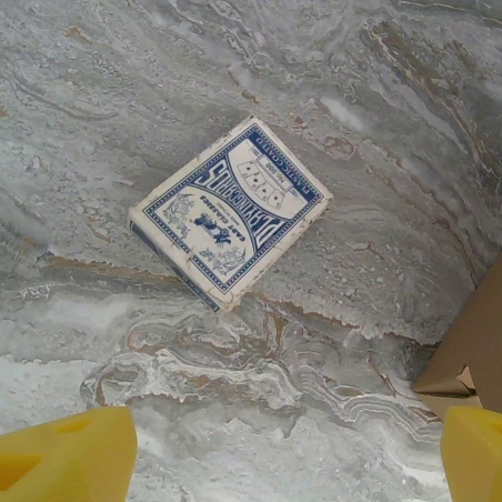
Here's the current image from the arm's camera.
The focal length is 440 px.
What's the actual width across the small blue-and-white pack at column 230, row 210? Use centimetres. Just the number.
6.5
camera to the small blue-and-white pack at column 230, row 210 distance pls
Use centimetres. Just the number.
21.8
